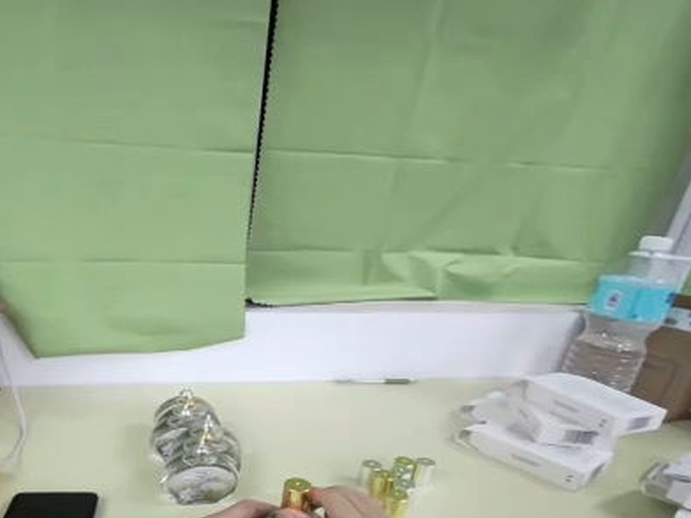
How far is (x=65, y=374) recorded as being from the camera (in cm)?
66.1

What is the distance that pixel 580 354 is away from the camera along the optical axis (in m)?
0.84

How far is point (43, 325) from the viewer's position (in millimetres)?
618

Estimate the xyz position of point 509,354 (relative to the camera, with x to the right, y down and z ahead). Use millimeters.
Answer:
(245, 202, 909)

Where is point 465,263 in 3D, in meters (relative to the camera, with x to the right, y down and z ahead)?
(0.185, 0.016, 0.973)

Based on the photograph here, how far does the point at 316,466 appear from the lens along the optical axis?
0.56m

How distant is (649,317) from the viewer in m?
0.79

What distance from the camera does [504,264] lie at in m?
0.99

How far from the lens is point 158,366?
710mm

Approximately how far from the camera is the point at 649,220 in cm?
105.2

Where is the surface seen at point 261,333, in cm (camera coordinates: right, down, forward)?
(-11.8, 13.7, 75.3)

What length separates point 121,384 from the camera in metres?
0.69

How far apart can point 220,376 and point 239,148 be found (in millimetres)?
401
